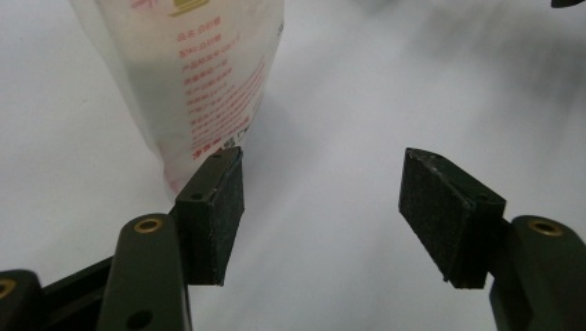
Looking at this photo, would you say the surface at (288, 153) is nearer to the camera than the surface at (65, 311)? No.
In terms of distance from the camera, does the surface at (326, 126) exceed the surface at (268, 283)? Yes.
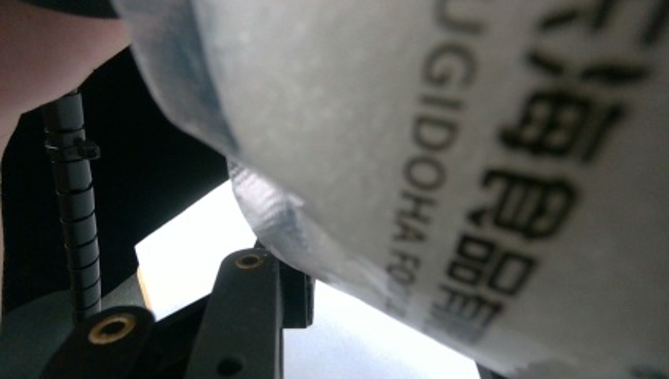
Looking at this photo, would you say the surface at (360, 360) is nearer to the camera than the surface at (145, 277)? Yes.
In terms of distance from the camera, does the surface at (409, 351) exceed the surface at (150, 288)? No.
